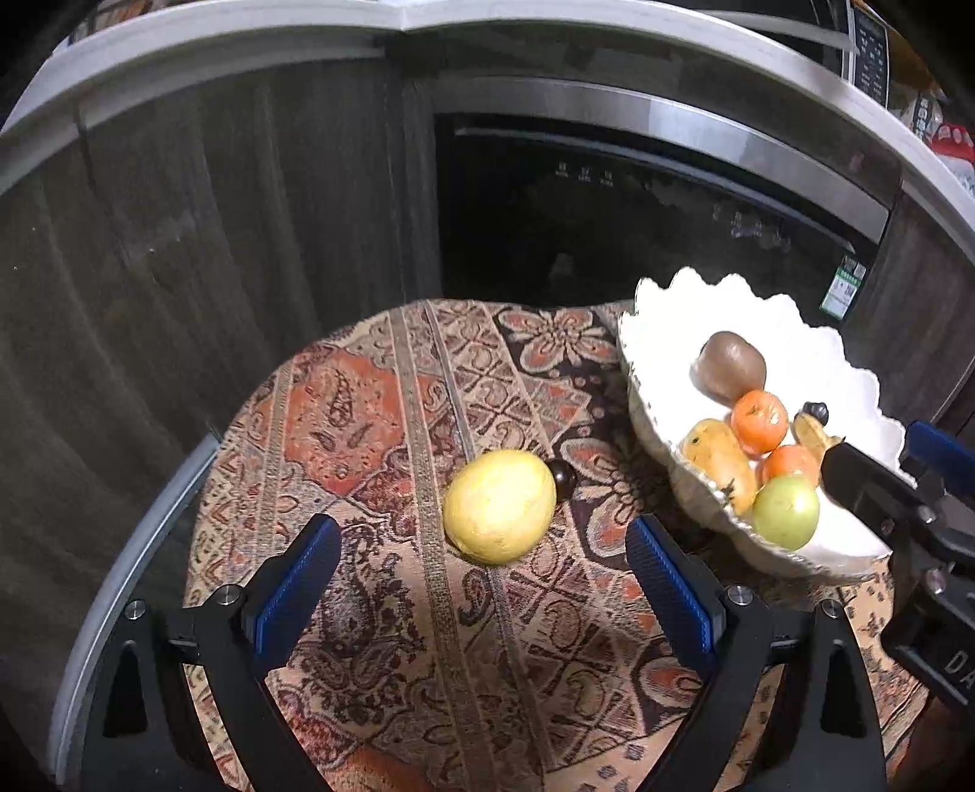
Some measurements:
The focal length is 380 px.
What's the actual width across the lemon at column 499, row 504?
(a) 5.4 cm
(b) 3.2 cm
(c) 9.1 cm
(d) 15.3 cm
a
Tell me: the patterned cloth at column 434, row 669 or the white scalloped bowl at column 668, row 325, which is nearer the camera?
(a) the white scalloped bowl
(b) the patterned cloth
b
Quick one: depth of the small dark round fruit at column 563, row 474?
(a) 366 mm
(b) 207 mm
b
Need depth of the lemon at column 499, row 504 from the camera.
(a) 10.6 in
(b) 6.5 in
b
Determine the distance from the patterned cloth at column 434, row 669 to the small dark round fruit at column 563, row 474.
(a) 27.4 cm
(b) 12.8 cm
b
